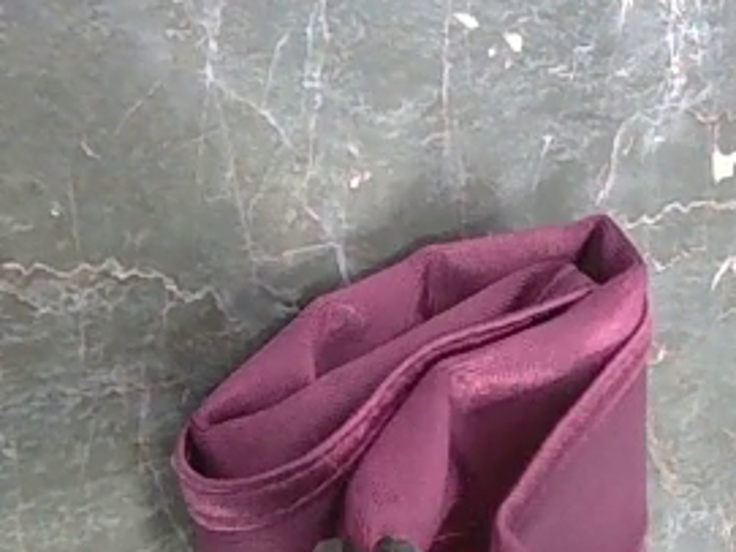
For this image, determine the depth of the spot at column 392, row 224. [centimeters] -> about 17.7cm
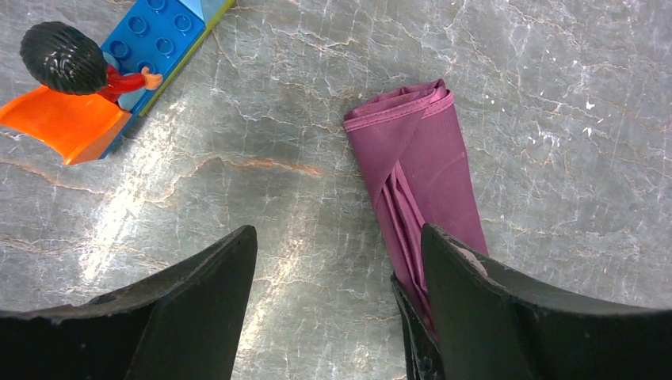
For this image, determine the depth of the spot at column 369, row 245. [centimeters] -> about 27.1cm
